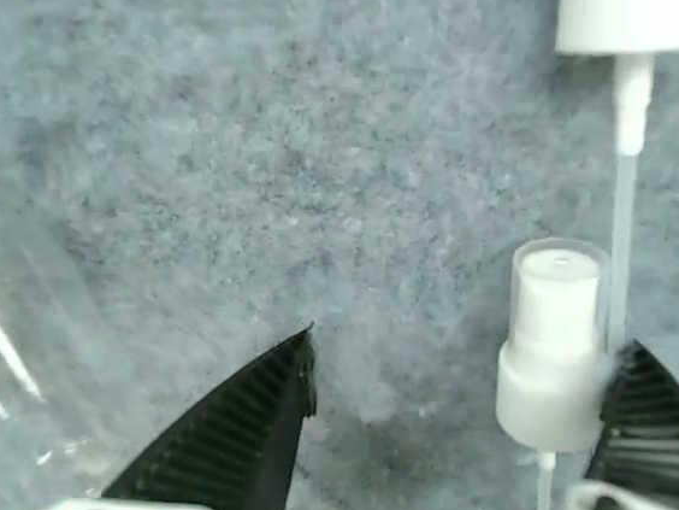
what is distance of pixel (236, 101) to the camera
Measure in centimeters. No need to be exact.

11 centimeters.

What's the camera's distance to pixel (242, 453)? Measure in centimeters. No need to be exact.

9 centimeters.

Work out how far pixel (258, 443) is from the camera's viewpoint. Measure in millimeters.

96 millimeters.

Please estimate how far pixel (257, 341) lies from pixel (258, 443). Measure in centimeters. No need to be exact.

4 centimeters.

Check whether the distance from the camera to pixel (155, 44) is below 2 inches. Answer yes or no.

No.

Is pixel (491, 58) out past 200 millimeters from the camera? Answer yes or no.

No.

